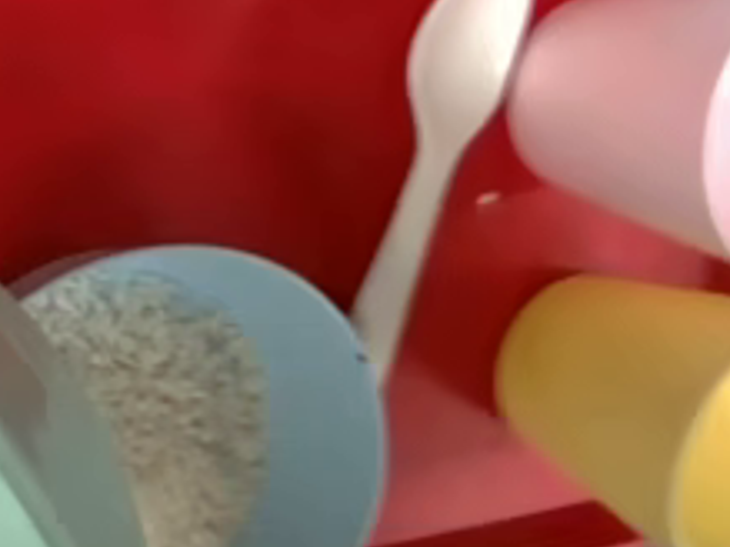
The depth at point (715, 398) is 0.27 m.
The camera sees point (241, 268) at a depth of 0.26 m.
In this image, the depth of point (61, 121) is roughly 0.26 m.
The depth at point (35, 85) is 0.25 m.
